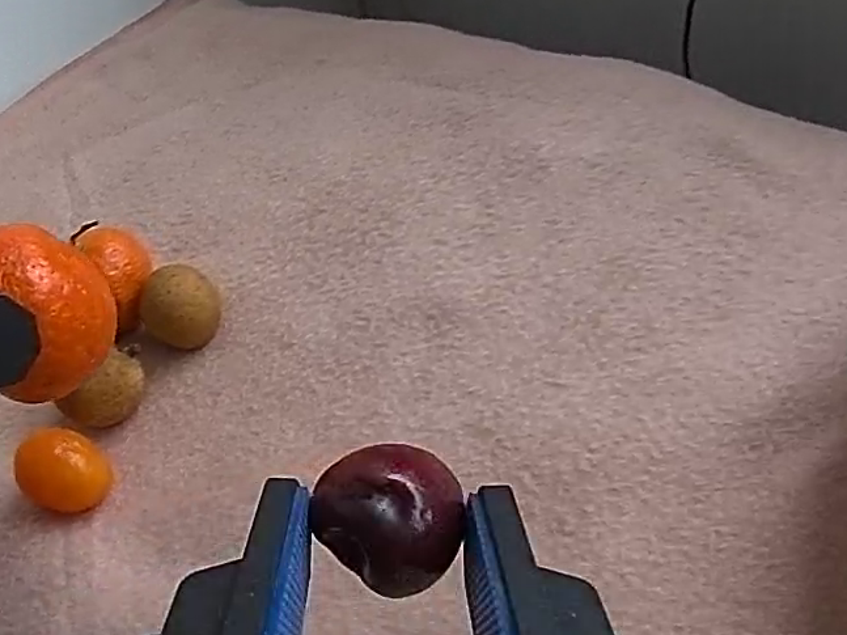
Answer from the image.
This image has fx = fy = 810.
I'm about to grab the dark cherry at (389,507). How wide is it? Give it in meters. It measures about 0.023 m.
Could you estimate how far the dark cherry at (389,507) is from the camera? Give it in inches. 4.5 in or so.
